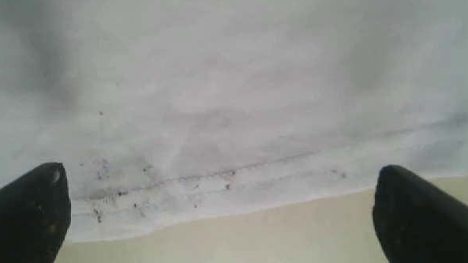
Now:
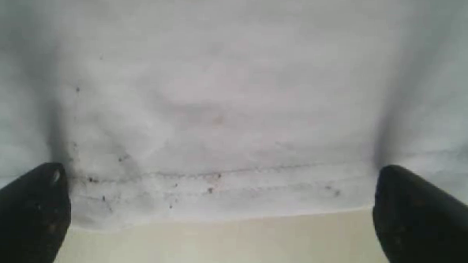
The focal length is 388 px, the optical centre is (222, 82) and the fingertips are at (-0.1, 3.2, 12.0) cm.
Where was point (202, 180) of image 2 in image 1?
[219, 178]
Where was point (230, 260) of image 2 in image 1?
[259, 248]
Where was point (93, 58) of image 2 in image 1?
[110, 84]
